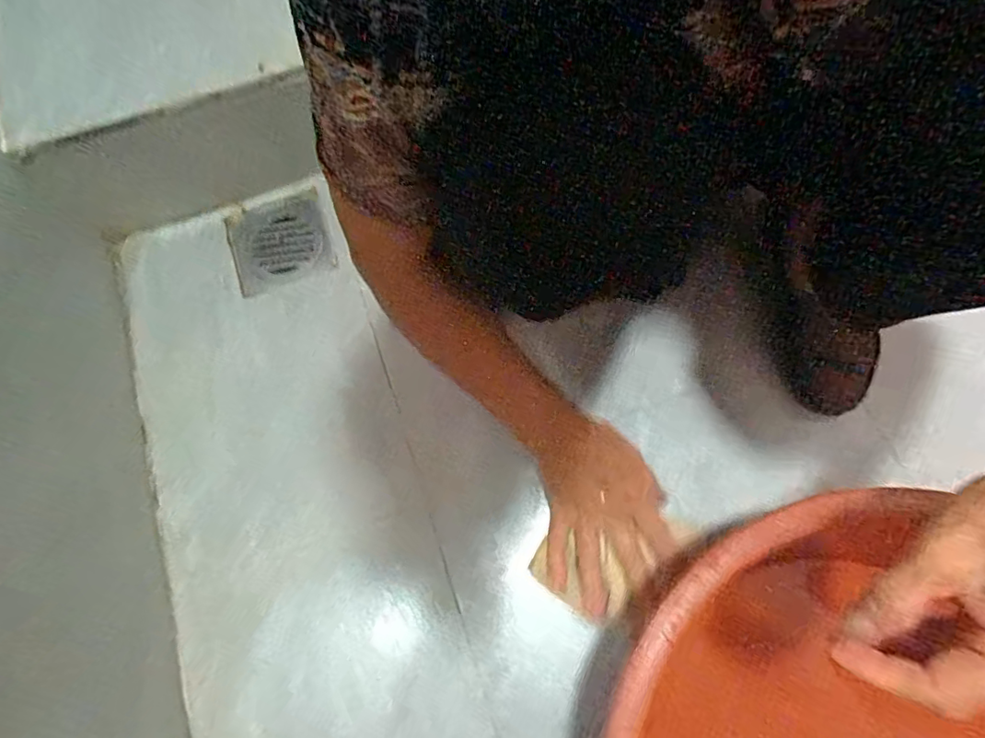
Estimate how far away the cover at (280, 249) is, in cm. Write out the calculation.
Edge pixels: (232, 257), (327, 228)
Real size ≈ 10.4 cm
Size in pixels = √((327 - 232)² + (257 - 228)²) = 99 px
Focal length ≈ 560 px
Depth = focal length × real size / size in pixels = 560 × 10.4 / 99 = 58.8 cm
